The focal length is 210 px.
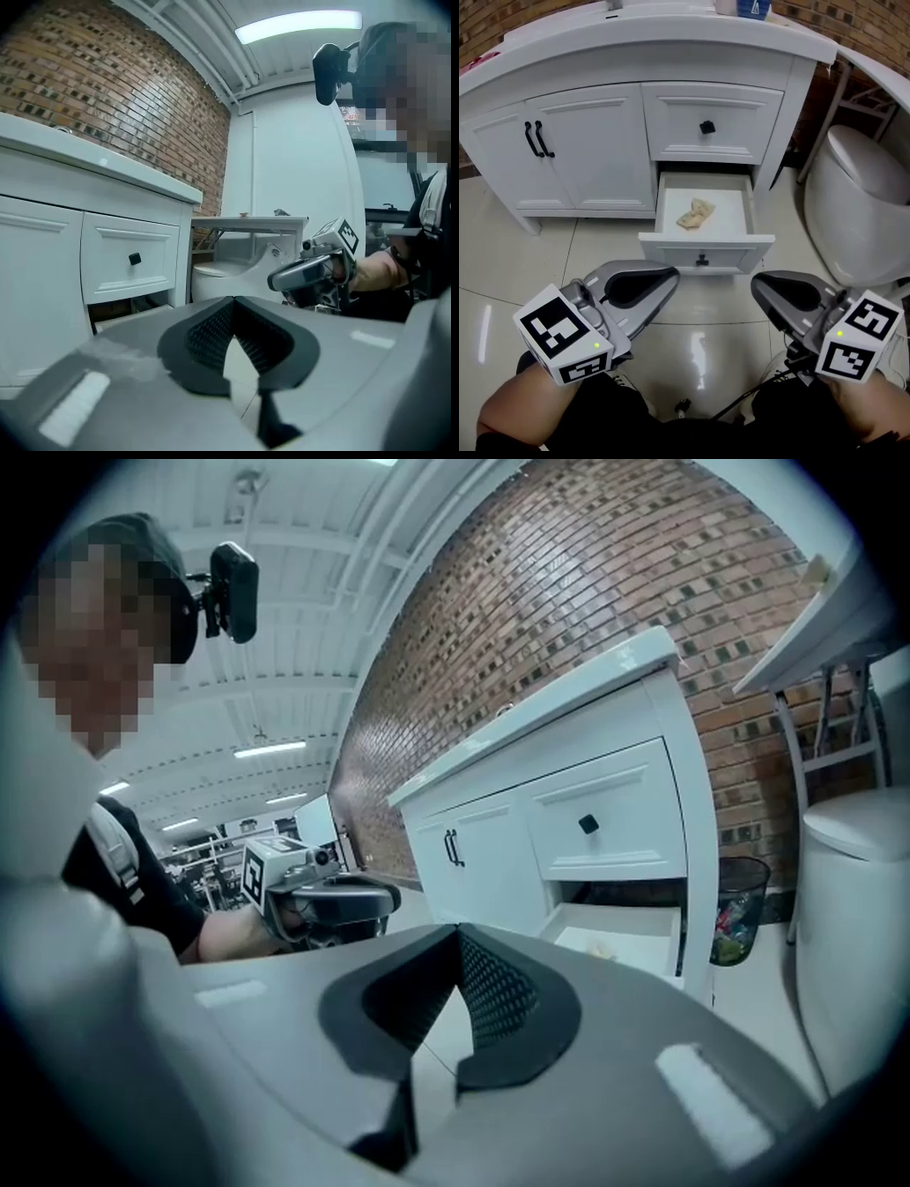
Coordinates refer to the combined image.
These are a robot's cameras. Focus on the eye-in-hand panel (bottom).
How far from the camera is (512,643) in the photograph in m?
0.780

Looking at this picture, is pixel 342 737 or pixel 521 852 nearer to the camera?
pixel 521 852

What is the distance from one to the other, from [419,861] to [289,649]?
2707 mm

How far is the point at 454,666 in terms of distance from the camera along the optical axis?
3.548 feet

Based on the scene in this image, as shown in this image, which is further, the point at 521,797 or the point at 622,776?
the point at 521,797

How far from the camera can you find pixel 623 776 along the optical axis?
0.940 feet

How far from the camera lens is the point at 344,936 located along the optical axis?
8.61 inches

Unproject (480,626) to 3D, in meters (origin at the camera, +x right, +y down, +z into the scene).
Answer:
(0.123, -0.986, 0.868)

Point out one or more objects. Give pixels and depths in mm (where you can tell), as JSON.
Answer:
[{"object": "bin", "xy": [738, 906]}, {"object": "open drawer", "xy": [614, 933], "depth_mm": 350}]

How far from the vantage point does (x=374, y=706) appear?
2040 mm

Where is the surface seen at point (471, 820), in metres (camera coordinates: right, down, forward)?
(0.040, 0.002, 0.595)

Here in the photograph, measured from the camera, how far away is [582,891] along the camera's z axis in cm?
51.2

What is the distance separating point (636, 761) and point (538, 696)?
19.5 cm

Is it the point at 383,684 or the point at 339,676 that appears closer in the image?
the point at 383,684

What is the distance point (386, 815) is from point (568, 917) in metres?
2.170

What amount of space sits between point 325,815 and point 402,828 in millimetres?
2321

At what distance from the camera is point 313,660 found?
1864 mm

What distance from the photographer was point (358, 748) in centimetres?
266.4
